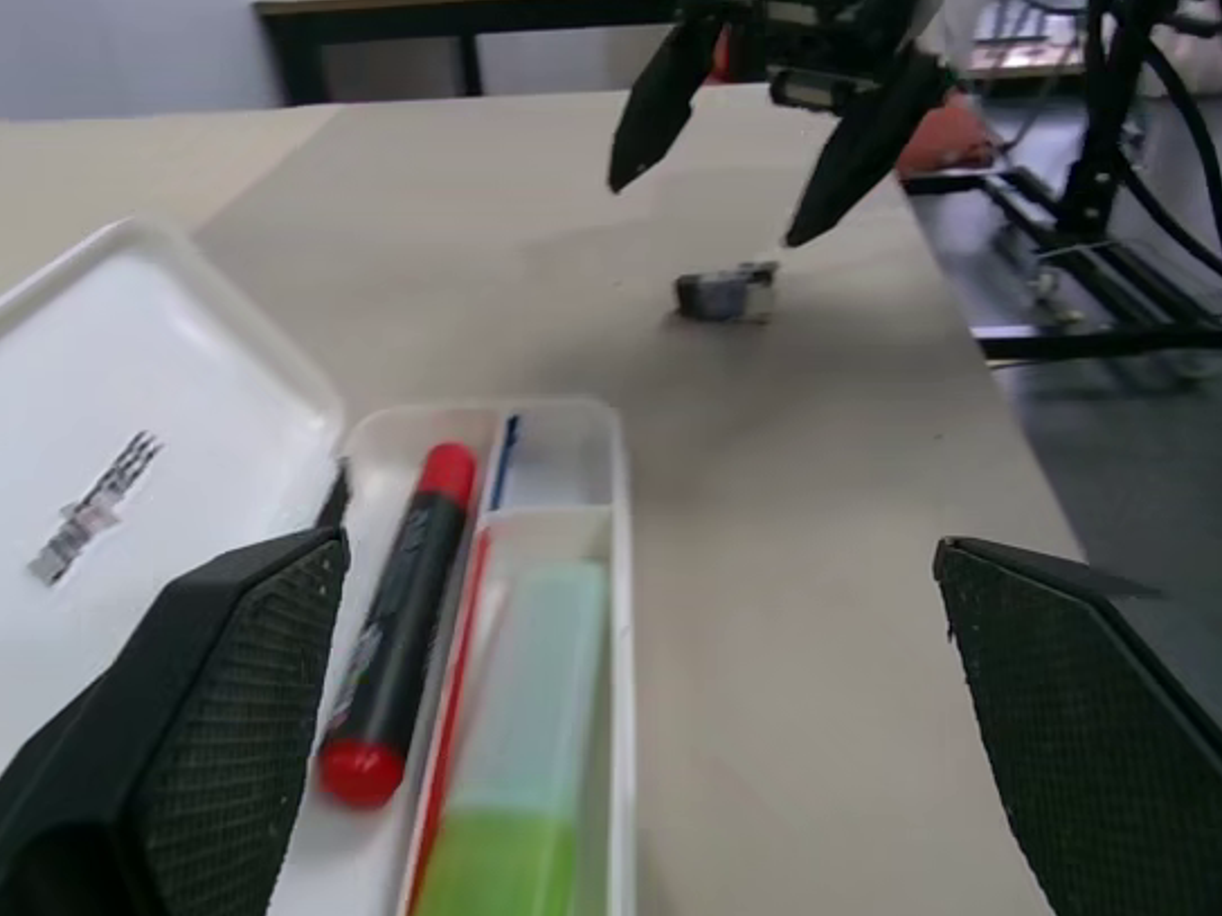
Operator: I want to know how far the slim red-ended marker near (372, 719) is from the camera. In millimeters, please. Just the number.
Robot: 175
